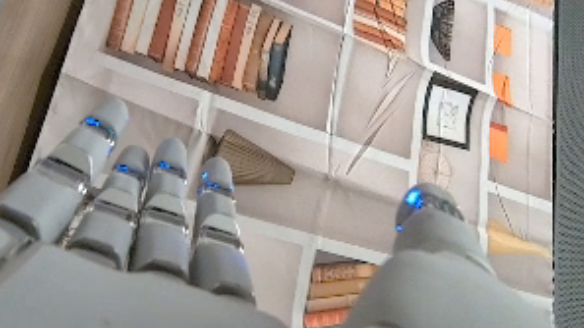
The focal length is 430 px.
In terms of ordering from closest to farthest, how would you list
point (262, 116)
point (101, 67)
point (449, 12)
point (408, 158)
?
point (101, 67), point (262, 116), point (408, 158), point (449, 12)

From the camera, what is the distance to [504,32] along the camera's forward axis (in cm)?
88.5

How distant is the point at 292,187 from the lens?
0.647 meters

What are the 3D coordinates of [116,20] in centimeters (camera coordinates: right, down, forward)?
(-24.2, -18.2, 57.5)

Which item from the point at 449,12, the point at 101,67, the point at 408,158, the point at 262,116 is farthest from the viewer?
the point at 449,12

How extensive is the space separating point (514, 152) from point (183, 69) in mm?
603

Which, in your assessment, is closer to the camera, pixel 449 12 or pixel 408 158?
pixel 408 158

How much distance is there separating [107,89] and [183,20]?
0.148 metres

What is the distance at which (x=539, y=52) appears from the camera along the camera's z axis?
913 mm

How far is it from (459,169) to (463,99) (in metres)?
0.120

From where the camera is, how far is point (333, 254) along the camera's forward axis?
66.1cm

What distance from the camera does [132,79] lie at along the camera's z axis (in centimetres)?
56.7

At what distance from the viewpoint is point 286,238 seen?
2.090 ft

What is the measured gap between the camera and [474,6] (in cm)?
86.9

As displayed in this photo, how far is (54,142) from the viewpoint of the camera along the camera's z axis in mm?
517

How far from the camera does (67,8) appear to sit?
554 mm

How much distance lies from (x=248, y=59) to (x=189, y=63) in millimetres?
90

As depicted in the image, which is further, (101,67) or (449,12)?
(449,12)

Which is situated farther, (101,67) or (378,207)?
(378,207)

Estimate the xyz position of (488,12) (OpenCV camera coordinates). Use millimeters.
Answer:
(367, -267, 881)

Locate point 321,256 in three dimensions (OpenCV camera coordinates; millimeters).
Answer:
(39, 127, 654)

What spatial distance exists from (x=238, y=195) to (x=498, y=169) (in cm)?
47.5

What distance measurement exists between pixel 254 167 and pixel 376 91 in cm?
24.7
